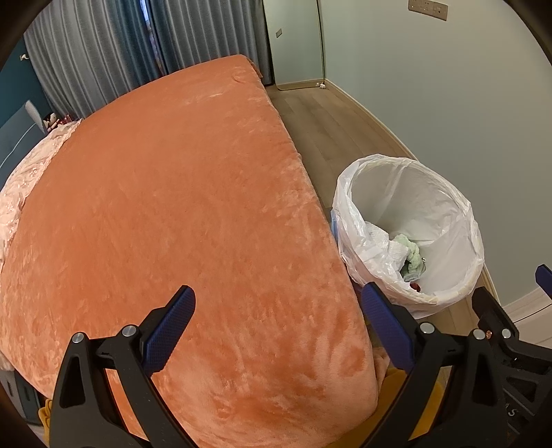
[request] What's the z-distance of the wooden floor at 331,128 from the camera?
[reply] About 1272 mm from the camera.
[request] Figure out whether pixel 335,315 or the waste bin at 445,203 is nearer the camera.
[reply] That would be pixel 335,315.
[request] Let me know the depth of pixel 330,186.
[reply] Depth: 985 mm.
